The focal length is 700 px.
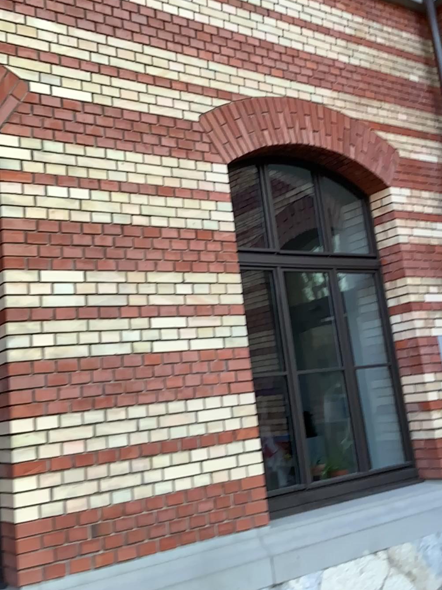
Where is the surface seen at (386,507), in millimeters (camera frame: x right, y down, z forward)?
(1098, 1407, 4761)

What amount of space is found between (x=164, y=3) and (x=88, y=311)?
2.24 m

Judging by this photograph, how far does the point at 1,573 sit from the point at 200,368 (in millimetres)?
1504

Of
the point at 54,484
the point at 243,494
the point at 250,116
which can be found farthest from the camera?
the point at 250,116

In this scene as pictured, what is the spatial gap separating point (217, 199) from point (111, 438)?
1683 millimetres

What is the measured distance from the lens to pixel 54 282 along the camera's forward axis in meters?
3.91

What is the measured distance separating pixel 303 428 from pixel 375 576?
1.04m

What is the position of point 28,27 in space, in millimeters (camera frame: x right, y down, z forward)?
(-1138, -1579, 4083)

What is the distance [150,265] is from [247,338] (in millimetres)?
847

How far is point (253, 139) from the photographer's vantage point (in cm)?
486

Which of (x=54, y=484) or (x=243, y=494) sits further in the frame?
(x=243, y=494)

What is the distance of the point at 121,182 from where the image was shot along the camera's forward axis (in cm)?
426

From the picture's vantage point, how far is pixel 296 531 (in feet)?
14.5

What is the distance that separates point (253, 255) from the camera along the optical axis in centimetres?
479

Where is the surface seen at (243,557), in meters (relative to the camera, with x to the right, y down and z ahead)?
(0.13, 1.49, 4.15)

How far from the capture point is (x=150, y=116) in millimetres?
4469

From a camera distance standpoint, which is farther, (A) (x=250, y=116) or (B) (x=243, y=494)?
(A) (x=250, y=116)

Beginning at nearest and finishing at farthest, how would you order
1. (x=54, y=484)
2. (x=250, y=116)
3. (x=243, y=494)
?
(x=54, y=484) < (x=243, y=494) < (x=250, y=116)

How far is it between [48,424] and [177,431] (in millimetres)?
764

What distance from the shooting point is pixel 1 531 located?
11.9ft

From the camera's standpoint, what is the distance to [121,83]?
14.4 ft

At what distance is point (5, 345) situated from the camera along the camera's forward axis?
372 centimetres
